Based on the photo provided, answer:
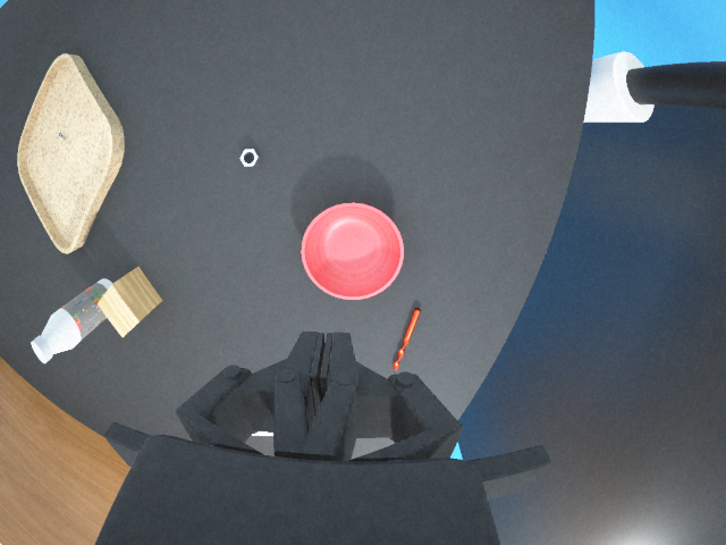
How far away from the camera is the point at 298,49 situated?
8.00 inches

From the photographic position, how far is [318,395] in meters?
0.08

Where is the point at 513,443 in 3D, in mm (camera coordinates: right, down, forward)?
(389, 442, 586)

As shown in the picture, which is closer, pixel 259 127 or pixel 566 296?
pixel 259 127

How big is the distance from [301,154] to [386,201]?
0.295ft

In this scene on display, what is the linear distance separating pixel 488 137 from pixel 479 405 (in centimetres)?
83.3

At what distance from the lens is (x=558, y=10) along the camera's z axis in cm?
16.9

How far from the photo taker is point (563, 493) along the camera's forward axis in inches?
14.29

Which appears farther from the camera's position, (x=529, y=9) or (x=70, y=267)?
(x=70, y=267)

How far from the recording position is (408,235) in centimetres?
27.5

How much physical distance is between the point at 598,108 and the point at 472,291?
0.29 metres

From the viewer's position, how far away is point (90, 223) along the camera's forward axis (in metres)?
0.25

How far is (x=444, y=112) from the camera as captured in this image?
0.23 meters

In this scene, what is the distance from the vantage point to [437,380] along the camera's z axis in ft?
1.15

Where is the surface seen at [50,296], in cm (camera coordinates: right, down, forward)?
(-57.9, 4.5, 30.6)

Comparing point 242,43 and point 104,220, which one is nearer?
point 242,43

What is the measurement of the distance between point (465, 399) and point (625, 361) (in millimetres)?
323
